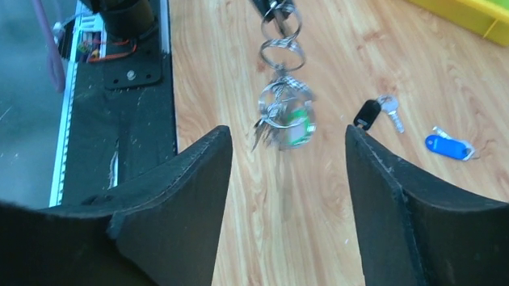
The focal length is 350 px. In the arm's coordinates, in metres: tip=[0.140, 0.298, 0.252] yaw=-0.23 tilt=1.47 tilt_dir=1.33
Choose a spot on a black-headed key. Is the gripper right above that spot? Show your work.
Black-headed key: at (371, 108)
Where the gripper would land: (270, 246)
Error right in the image ≈ 0.121 m
Error up in the image ≈ 0.160 m
Image right, in the arm's axes = (cos(yaw), sin(yaw)) = (cos(-0.23), sin(-0.23)) = (0.974, -0.228)
Image up, in the arm's axes = (-sin(yaw), cos(yaw)) = (0.228, 0.974)
Move = error right * image right + error up * image up = 0.121 * (0.974, -0.228) + 0.160 * (0.228, 0.974) = (0.154, 0.128) m
New position = tip + move = (0.140, 0.298) + (0.154, 0.128) = (0.294, 0.426) m
Length of the move = sqrt(0.154^2 + 0.128^2) = 0.200 m
Lined up (within 0.02 m)? 0.200 >= 0.02, so no
